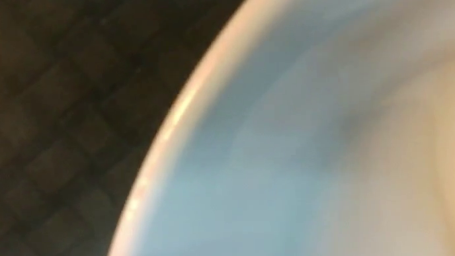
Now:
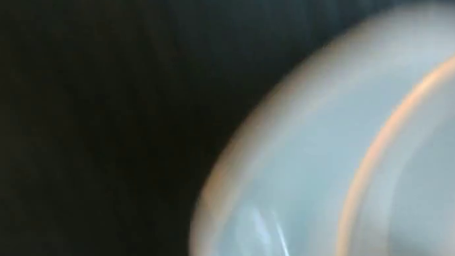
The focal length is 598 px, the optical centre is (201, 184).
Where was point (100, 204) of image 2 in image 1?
out of view
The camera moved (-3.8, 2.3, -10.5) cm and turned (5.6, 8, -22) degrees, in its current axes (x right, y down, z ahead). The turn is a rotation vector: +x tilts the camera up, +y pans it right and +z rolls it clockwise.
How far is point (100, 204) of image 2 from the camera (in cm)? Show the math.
Match in image 1: out of view, so can't triangulate
Depth by eye ~ 23.0 cm
